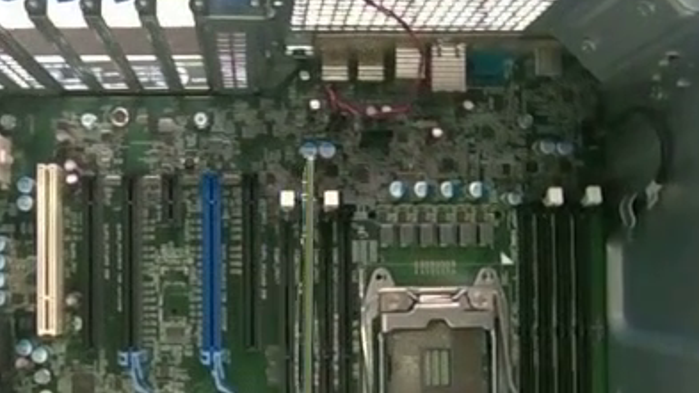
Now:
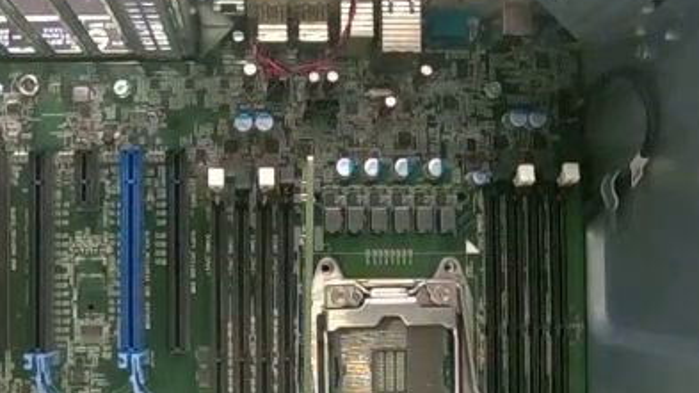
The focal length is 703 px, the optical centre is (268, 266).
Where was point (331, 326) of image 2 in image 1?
[385, 328]
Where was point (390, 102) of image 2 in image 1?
[436, 132]
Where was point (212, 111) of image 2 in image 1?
[280, 139]
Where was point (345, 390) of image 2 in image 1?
[398, 383]
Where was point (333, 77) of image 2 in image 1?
[386, 110]
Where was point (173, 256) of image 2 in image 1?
[248, 267]
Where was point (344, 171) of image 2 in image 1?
[396, 193]
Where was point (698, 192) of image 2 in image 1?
out of view
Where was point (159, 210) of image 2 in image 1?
[234, 226]
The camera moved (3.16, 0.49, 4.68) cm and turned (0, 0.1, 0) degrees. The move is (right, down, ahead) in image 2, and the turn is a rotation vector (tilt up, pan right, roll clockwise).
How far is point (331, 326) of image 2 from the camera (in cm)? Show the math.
Match in image 1: (385, 328)
Lens distortion: small
With the camera's turn undone = (385, 328) rotated by (0, -0.1, 0) degrees = (384, 328)
Disparity in x = 384 - 331 = 53 px
Pixels from centre = 384 - 268 = 116 px
Depth = (focal length · move right - pixels from centre · move ahead) / disparity = (703 · 3.16 - 116 · 4.68) / 53 = (2221.48 - 542.88) / 53 = 1678.6 / 53 = 31.7 cm
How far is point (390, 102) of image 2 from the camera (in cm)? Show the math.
Match in image 1: (436, 132)
Lens distortion: small
With the camera's turn undone = (436, 132) rotated by (0, -0.1, 0) degrees = (435, 132)
Disparity in x = 435 - 390 = 45 px
Pixels from centre = 435 - 268 = 167 px
Depth = (focal length · move right - pixels from centre · move ahead) / disparity = (703 · 3.16 - 167 · 4.68) / 45 = (2221.48 - 781.56) / 45 = 1439.92 / 45 = 32.0 cm
